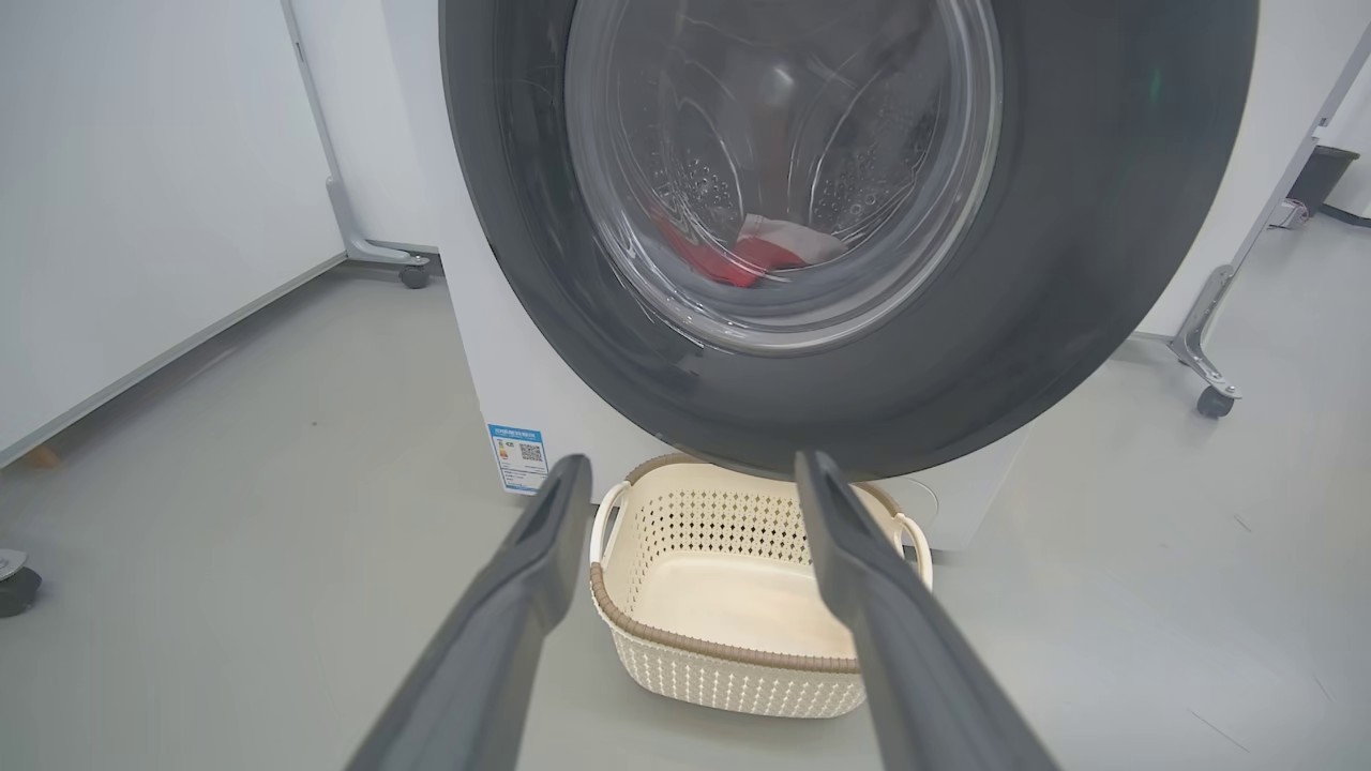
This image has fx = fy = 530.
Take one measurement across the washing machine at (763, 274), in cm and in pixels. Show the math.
True size ≈ 54.6 cm
Opposite edges: (447, 274), (1172, 274)
Apparent size = 1172 - 447 = 725 px
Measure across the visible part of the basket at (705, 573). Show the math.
True size ≈ 25.2 cm
Opposite edges: (663, 459), (757, 713)
Apparent size = sqrt((757 - 663)^2 + (713 - 459)^2) = 271 px
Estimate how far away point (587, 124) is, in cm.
42.6
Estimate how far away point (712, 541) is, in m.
0.620
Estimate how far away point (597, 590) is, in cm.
42.5
